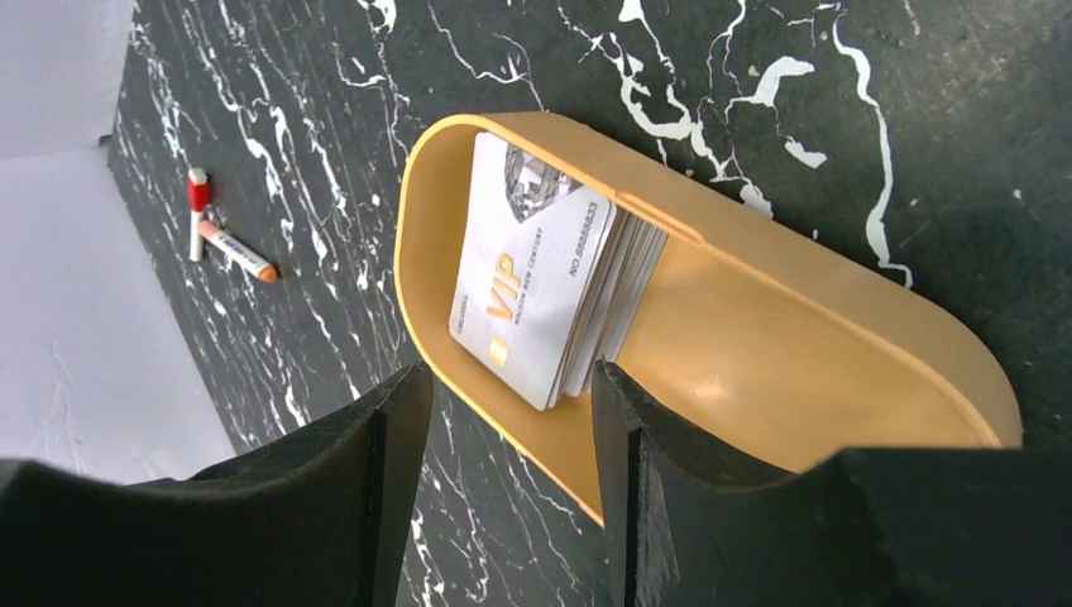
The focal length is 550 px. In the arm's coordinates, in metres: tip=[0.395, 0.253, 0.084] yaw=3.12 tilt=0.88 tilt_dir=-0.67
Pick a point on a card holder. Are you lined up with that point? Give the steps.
Card holder: at (805, 359)
Going straight down, the gripper lands at: (621, 317)
Error right in the picture ≈ 0.057 m
Error up in the picture ≈ 0.000 m
Picture right, in the arm's axes = (cos(yaw), sin(yaw)) = (cos(3.12), sin(3.12)) = (-1.000, 0.022)
Picture up, in the arm's axes = (-sin(yaw), cos(yaw)) = (-0.022, -1.000)
Move = error right * picture right + error up * picture up = 0.057 * (-1.000, 0.022) + 0.000 * (-0.022, -1.000) = (-0.057, 0.001) m
Goal = tip + move = (0.395, 0.253) + (-0.057, 0.001) = (0.338, 0.254) m
Length of the move = sqrt((-0.057)^2 + 0.001^2) = 0.057 m
Lined up (within 0.02 m)? 0.057 >= 0.02, so no
